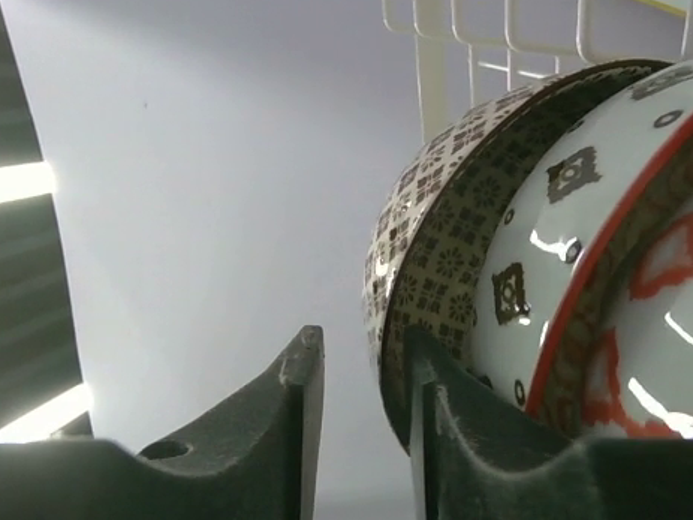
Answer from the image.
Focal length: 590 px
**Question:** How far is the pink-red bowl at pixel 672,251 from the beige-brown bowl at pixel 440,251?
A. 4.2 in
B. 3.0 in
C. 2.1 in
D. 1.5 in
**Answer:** C.

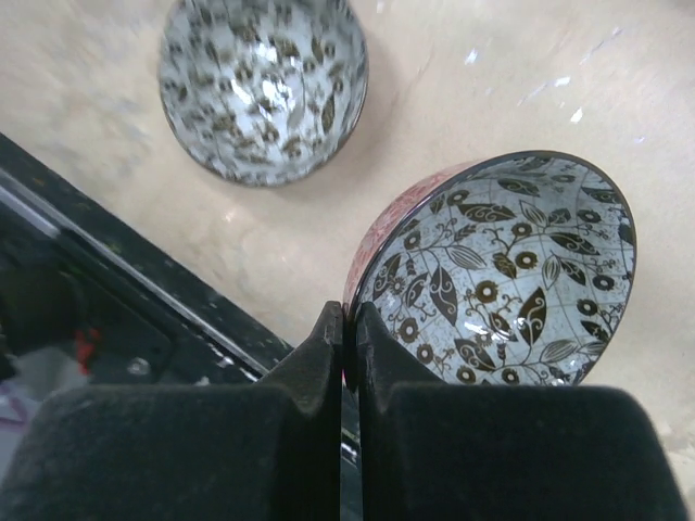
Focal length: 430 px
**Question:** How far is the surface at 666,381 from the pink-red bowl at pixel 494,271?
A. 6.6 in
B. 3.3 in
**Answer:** A.

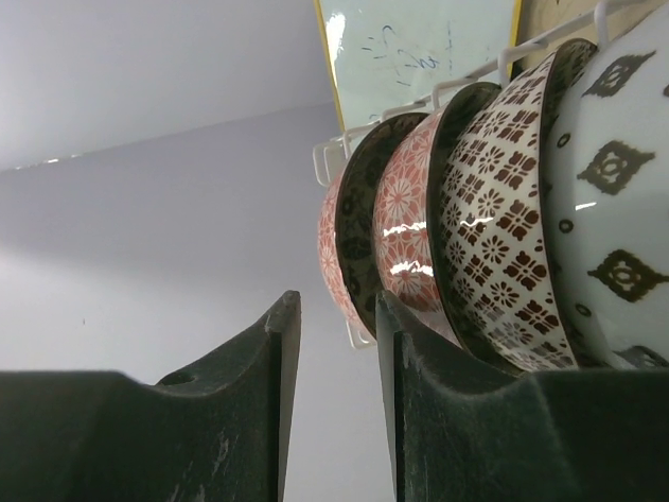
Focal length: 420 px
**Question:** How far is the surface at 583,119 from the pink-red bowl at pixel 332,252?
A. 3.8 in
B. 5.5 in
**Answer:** A.

